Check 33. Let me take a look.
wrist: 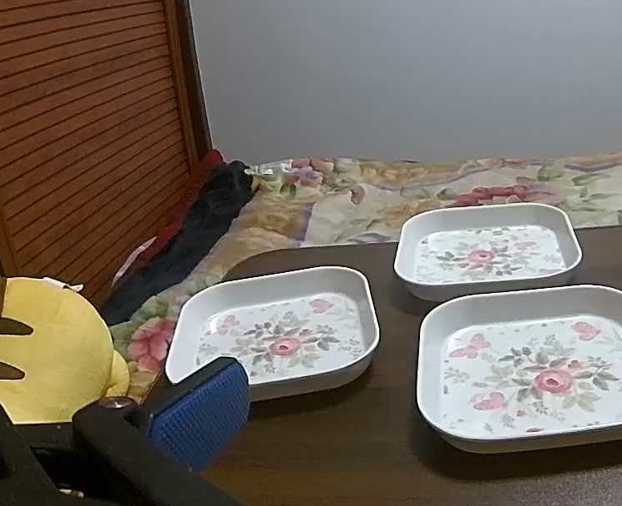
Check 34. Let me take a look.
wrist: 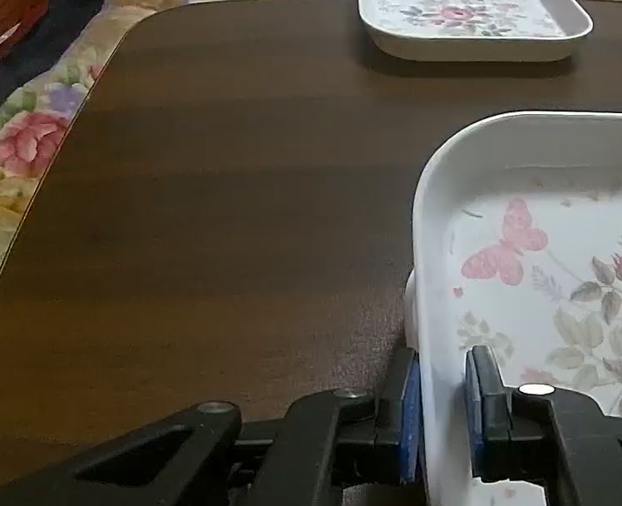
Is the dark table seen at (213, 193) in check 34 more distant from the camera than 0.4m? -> no
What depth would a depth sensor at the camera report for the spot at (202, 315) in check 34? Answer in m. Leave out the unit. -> 0.21
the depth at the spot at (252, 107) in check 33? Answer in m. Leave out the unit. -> 2.26
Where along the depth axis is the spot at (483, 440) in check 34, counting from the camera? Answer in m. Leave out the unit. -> 0.10
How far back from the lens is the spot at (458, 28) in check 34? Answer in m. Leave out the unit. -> 0.36
